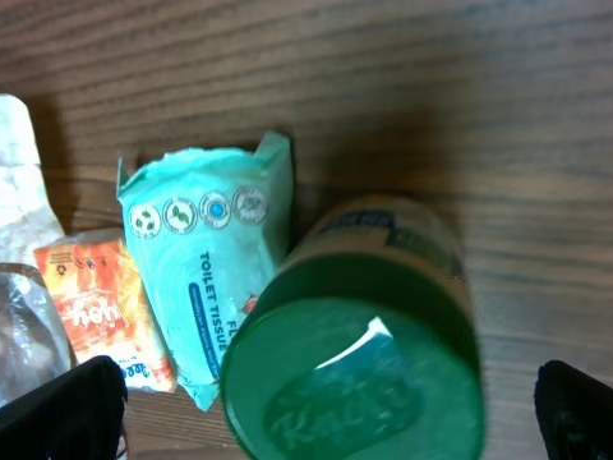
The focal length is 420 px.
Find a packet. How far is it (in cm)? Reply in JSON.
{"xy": [88, 268], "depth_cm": 17.4}
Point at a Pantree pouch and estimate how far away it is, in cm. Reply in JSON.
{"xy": [204, 199], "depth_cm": 15.7}
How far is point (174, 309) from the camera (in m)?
0.167
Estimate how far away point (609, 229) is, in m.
0.151
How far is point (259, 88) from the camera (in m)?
0.160
